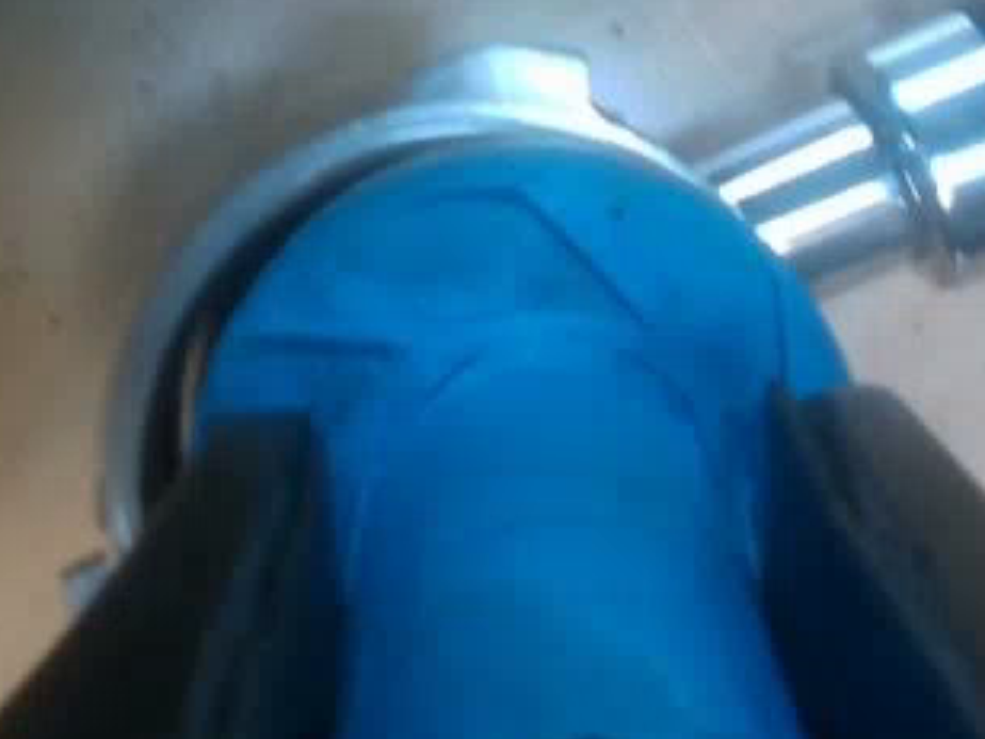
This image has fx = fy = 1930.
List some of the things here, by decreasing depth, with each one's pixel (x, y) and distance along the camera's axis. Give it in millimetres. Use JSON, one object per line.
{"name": "shiny metal object", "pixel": [513, 91], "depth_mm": 187}
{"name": "shiny metal object", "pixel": [823, 190], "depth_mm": 183}

